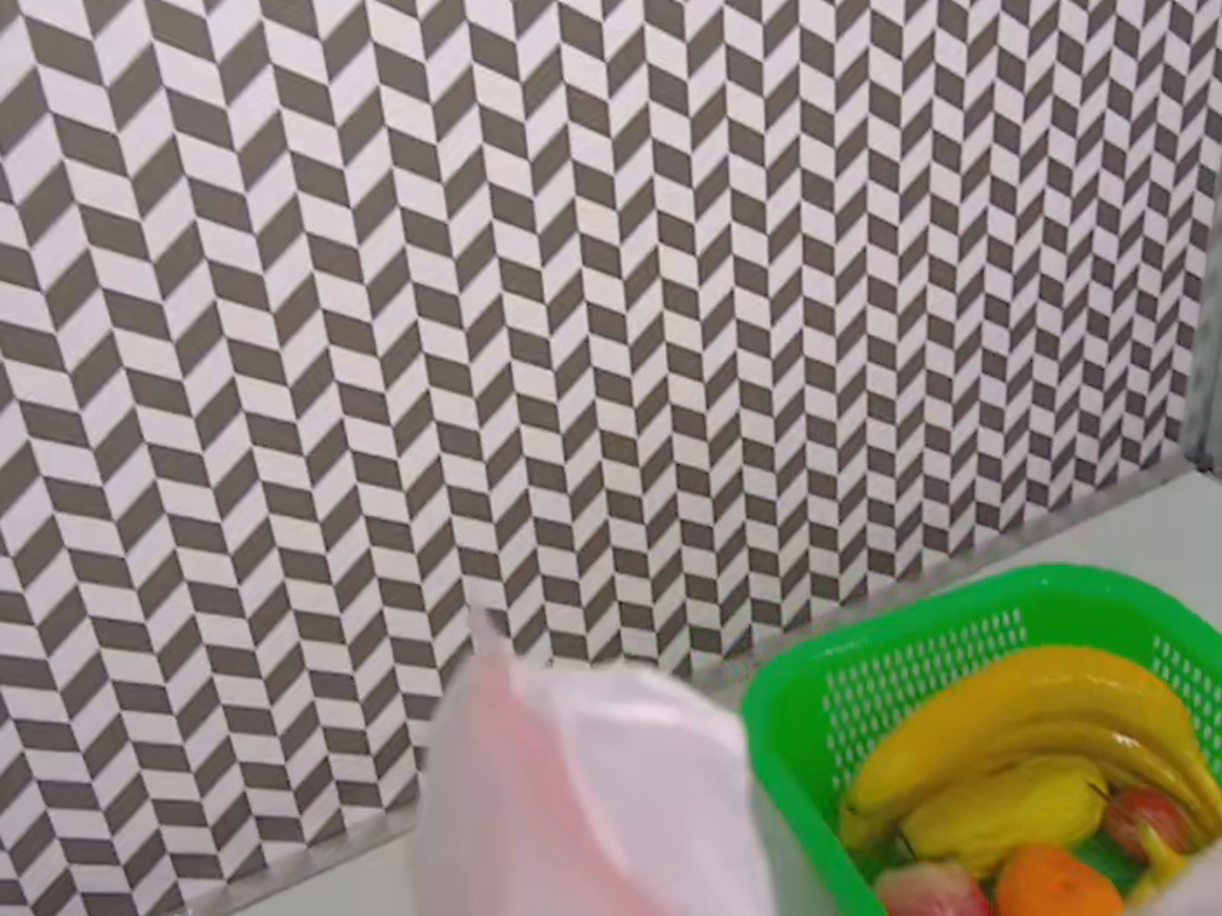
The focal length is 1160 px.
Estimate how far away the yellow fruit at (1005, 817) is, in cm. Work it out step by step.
True size ≈ 11.2 cm
Edge pixels: (916, 853), (1105, 777)
Size in pixels = √((1105 − 916)² + (853 − 777)²) = 204 px
Depth = focal length × true size ÷ size in pixels = 1160 × 11.2 ÷ 204 = 63.7 cm
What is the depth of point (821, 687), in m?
0.643
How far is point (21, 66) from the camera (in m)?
0.528
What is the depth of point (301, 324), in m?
0.623
